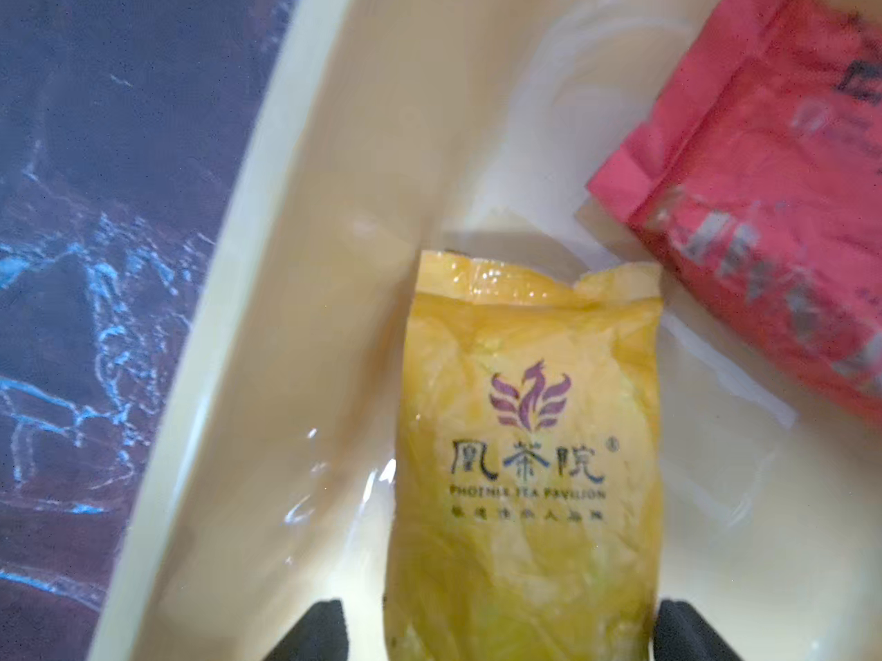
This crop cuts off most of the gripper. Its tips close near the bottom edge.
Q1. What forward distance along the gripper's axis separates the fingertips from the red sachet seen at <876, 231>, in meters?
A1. It's 0.022 meters.

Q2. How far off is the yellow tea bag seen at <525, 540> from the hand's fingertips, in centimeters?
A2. Distance is 2.0 centimeters.

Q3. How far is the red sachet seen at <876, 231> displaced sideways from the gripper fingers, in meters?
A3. Should be 0.067 meters to the right.

